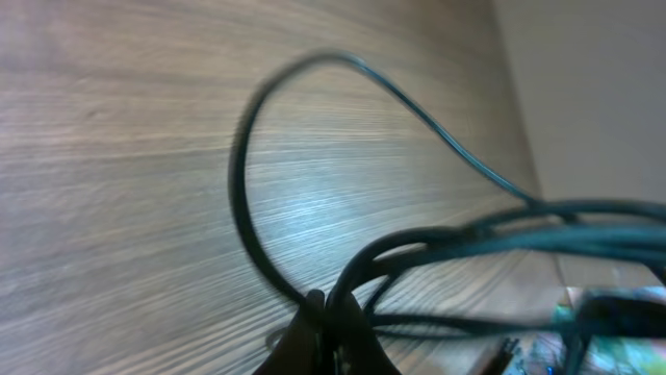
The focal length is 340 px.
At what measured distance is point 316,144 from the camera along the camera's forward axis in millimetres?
336

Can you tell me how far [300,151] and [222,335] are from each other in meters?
0.17

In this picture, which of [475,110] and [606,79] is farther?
[606,79]

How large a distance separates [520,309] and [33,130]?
0.71m

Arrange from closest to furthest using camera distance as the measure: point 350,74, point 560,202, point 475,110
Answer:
point 350,74 < point 475,110 < point 560,202

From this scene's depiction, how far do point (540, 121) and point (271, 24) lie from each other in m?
0.76

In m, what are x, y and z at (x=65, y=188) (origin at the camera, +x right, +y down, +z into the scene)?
(-0.155, 0.000, 0.193)

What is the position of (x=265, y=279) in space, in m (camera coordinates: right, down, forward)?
(-0.054, 0.073, 0.270)

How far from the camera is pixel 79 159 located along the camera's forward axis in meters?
0.20

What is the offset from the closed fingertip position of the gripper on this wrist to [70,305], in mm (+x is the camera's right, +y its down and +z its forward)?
(-145, 31, 89)

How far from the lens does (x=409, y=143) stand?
45.2 cm

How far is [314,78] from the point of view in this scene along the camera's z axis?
0.35m

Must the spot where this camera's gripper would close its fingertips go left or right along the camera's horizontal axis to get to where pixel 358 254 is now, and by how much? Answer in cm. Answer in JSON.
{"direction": "right", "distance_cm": 2.6}

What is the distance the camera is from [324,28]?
377 mm

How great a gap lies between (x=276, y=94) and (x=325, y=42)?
10.5 cm

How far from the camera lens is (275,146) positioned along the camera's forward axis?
300 millimetres

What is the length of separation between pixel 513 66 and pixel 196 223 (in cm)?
89.0

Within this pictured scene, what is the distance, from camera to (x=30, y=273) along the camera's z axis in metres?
0.18

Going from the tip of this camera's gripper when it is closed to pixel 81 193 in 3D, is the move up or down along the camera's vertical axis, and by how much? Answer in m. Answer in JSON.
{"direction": "up", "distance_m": 0.031}

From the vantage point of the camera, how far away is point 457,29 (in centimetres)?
64.5

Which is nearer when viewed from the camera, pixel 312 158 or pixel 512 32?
pixel 312 158

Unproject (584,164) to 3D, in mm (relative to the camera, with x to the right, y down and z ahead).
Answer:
(582, -56, 775)

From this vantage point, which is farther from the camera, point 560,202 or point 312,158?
point 560,202

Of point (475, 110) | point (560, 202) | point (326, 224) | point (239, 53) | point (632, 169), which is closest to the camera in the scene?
point (239, 53)

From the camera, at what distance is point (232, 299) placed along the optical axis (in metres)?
0.25

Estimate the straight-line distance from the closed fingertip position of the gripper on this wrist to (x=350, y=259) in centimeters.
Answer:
24.5

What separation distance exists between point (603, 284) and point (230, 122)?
0.92 meters
